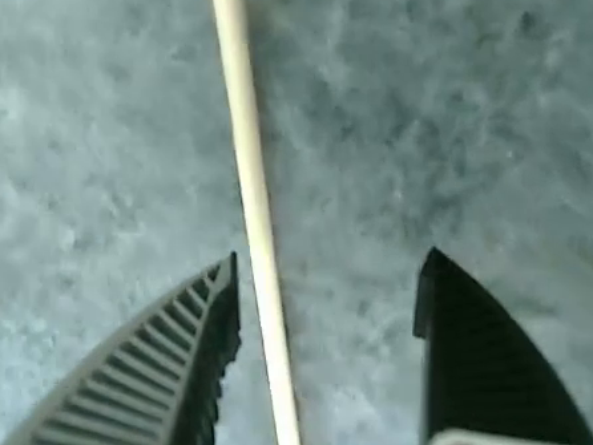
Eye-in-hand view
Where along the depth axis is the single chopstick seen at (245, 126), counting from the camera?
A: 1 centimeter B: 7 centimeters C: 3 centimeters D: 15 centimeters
D

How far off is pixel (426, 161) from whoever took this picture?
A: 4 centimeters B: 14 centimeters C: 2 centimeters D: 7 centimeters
B

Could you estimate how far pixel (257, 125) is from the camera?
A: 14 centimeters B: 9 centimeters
A

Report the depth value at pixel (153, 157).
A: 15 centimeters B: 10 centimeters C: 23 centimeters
A

